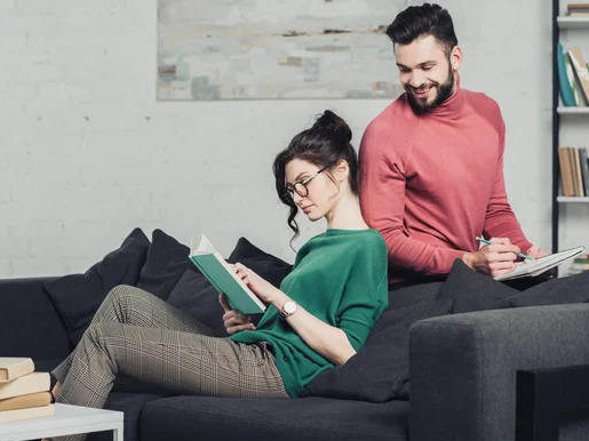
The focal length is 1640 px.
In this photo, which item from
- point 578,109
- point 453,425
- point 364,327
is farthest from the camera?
point 578,109

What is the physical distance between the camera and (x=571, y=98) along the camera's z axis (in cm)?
679

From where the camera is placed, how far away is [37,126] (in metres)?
7.62

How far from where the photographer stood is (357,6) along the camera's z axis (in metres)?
7.09

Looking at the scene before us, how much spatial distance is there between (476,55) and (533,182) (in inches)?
23.4

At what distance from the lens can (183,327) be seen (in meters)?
4.77

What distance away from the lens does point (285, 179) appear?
4.50 meters

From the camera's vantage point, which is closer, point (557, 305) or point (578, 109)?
point (557, 305)

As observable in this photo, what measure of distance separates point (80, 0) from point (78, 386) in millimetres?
3934

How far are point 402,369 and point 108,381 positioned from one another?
72 cm

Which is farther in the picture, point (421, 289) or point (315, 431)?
point (421, 289)

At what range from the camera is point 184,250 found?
5.89 meters

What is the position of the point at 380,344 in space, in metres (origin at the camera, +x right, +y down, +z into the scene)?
(0.21, 0.31, 4.08)

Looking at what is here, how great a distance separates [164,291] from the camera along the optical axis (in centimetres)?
563

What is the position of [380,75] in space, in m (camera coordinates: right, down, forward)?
(0.37, -0.63, 7.08)

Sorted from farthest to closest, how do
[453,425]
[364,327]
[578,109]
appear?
[578,109]
[364,327]
[453,425]

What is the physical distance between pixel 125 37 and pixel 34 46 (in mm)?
460

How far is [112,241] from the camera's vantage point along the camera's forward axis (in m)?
7.50

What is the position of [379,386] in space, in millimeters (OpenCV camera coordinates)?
(205, 403, 3962)

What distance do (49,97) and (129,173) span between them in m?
0.54

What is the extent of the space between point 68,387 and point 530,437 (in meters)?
1.33

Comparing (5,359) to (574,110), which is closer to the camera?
(5,359)

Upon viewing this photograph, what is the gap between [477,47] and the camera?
699 centimetres
